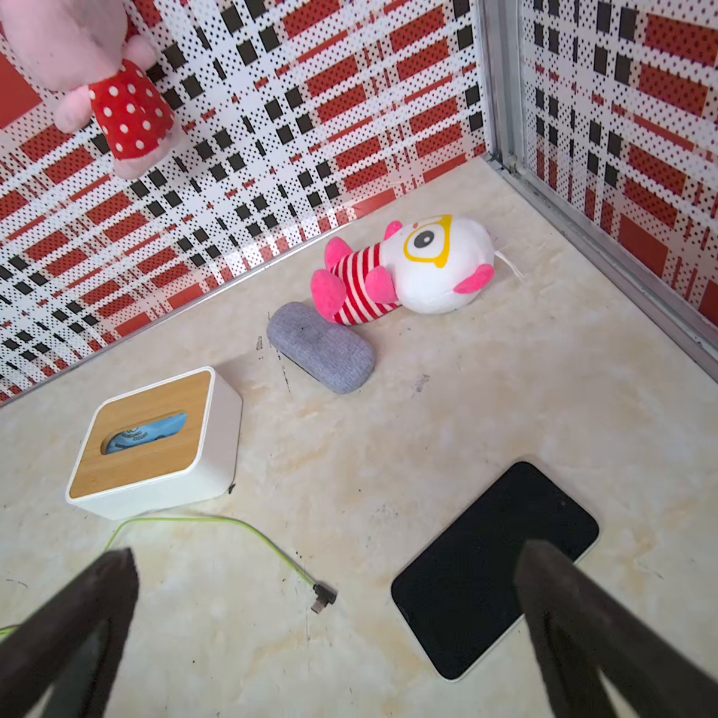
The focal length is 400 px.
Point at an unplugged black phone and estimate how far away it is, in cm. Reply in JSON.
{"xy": [456, 596], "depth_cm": 28.9}
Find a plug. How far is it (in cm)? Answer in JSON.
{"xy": [324, 592], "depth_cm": 32.9}
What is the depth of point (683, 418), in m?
0.30
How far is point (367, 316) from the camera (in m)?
0.45
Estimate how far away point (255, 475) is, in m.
0.43
